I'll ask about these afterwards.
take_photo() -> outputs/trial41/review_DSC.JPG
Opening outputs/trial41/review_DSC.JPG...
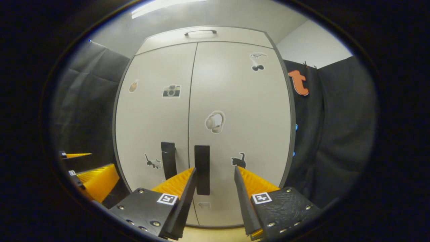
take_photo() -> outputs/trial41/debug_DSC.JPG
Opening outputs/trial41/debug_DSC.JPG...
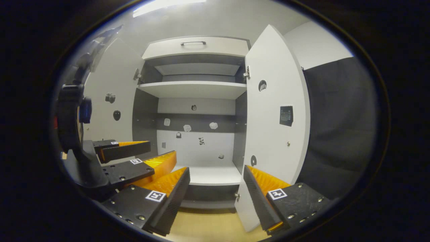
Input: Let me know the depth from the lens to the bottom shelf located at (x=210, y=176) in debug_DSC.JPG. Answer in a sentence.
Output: Looking through the camera, the bottom shelf located at (x=210, y=176) in debug_DSC.JPG is about 19.9 inches away.
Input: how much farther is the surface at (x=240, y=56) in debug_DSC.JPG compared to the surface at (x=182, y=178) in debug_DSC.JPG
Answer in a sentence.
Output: How much farther the surface at (x=240, y=56) in debug_DSC.JPG is than the surface at (x=182, y=178) in debug_DSC.JPG from the camera: 10.8 inches.
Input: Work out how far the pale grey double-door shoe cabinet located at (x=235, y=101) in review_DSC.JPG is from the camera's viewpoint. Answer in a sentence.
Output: The distance between the lens and the pale grey double-door shoe cabinet located at (x=235, y=101) in review_DSC.JPG is 9.1 inches.
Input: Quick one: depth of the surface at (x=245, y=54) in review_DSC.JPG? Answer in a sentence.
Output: The depth of the surface at (x=245, y=54) in review_DSC.JPG is 9.5 inches.
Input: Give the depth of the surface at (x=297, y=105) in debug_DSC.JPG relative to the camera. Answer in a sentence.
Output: From where the picture was taken, the surface at (x=297, y=105) in debug_DSC.JPG is about 5.6 inches away.
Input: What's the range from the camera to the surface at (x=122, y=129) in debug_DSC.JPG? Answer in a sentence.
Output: The distance between the lens and the surface at (x=122, y=129) in debug_DSC.JPG is 11.4 inches.
